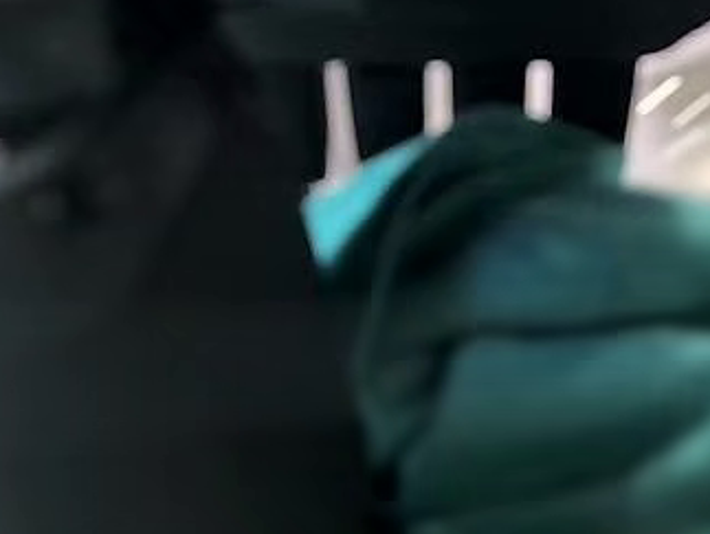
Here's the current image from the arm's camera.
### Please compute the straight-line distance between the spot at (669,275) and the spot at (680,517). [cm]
2.7 cm

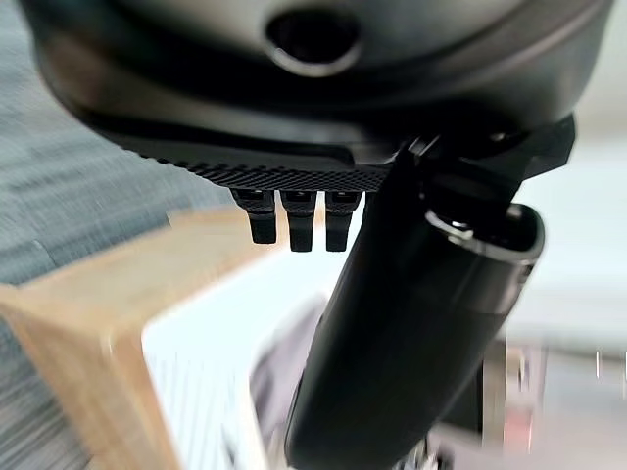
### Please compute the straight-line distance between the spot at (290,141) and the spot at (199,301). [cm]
28.5 cm

